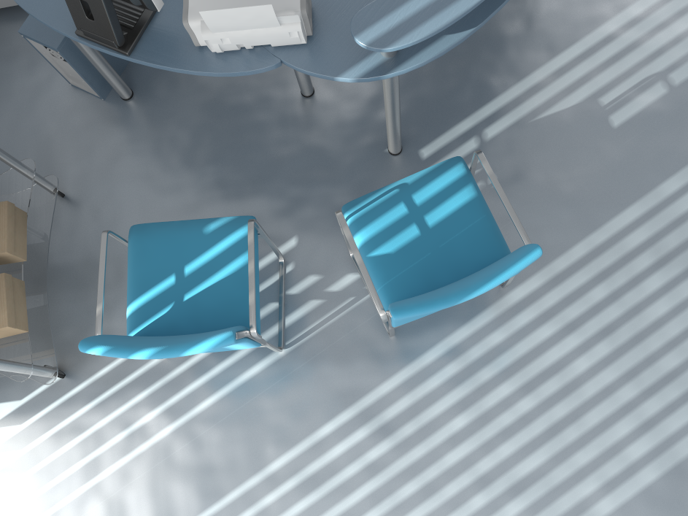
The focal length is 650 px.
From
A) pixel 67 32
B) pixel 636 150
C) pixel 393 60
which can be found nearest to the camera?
pixel 393 60

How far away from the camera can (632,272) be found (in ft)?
8.39

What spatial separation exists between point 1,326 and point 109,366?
0.49 meters

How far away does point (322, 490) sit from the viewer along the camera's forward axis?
247 centimetres

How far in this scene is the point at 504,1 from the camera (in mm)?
2066

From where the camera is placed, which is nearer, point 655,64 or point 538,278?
point 538,278

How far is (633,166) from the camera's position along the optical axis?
8.75ft

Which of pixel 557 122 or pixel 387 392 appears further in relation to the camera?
pixel 557 122

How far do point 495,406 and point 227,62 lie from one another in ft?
5.20

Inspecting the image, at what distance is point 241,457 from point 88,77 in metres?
1.75

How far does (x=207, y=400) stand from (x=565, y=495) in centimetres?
141

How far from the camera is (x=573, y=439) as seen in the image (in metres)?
2.42

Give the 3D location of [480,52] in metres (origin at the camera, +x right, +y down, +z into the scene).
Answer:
(0.61, -0.91, 2.87)

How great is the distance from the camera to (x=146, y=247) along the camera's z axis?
92.7 inches

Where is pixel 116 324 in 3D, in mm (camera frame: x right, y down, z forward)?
(-954, 279, 2719)

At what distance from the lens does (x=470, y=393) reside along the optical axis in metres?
2.50

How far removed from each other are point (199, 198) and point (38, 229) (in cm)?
68

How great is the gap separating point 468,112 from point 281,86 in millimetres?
843

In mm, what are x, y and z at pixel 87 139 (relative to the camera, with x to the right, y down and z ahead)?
(-1168, -539, 2960)

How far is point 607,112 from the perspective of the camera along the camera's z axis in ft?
8.98

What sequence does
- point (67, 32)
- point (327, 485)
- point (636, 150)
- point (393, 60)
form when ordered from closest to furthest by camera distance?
point (393, 60), point (67, 32), point (327, 485), point (636, 150)

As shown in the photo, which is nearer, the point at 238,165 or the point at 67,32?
the point at 67,32

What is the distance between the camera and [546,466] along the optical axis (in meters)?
2.41
